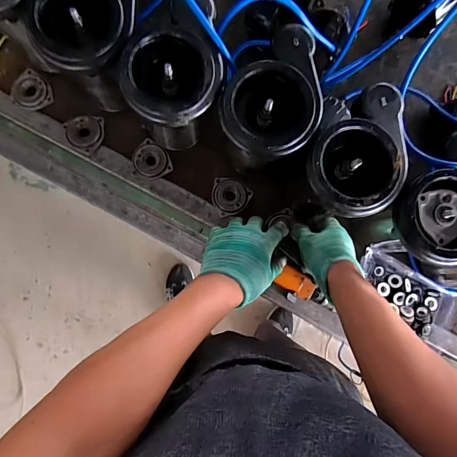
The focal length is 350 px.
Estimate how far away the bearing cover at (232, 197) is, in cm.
58.1
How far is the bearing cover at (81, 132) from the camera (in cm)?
57.6
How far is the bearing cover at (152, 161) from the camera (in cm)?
58.0
